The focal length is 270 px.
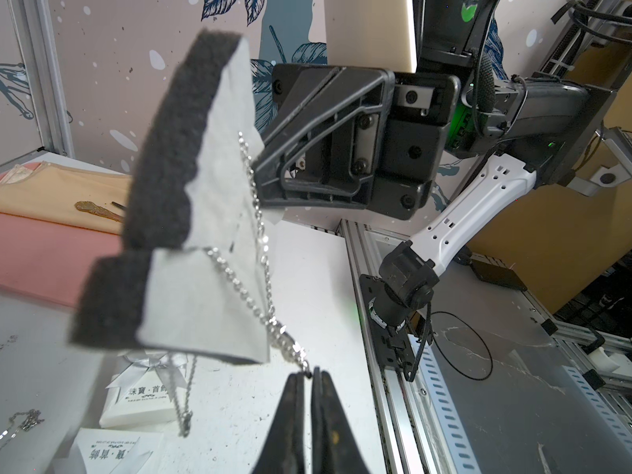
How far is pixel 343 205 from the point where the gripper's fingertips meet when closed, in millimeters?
81

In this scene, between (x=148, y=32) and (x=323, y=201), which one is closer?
(x=323, y=201)

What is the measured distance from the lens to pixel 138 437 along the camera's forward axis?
0.257 m

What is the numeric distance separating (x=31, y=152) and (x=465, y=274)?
110.8 cm

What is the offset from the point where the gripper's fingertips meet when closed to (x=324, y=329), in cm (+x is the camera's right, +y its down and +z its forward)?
(1.7, 10.0, 36.5)

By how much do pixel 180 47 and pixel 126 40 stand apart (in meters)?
0.108

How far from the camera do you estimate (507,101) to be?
0.251m

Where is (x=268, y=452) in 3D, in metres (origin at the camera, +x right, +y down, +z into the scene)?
(-0.011, 0.046, 0.062)

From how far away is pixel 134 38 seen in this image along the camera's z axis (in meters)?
0.513

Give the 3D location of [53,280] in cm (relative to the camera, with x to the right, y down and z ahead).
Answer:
(-36.4, 5.6, 35.7)

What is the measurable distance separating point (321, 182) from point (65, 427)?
1.139ft

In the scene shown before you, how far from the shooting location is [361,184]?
0.143 meters

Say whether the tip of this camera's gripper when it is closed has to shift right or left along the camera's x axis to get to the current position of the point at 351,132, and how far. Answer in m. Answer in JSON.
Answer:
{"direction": "right", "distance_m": 0.020}

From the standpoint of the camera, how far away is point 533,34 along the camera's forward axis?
0.547 meters

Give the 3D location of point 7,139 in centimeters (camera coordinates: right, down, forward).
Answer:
(-62.7, -18.6, 51.4)

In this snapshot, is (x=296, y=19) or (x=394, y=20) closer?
(x=394, y=20)

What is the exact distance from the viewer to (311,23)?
510 millimetres

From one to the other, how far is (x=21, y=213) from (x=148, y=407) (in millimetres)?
394

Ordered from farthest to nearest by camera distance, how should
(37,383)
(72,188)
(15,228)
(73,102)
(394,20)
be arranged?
(73,102) → (72,188) → (15,228) → (37,383) → (394,20)

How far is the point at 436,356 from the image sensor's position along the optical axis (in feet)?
1.643

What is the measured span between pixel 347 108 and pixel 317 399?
4.18 inches

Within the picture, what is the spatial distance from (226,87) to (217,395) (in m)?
0.360

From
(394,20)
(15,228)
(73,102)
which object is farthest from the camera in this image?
(73,102)

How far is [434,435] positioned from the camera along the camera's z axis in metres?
0.387

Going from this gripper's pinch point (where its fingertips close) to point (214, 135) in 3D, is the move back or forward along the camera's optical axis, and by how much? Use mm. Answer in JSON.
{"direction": "back", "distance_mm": 39}

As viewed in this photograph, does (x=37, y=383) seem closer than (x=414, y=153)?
No

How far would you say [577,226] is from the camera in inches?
35.18
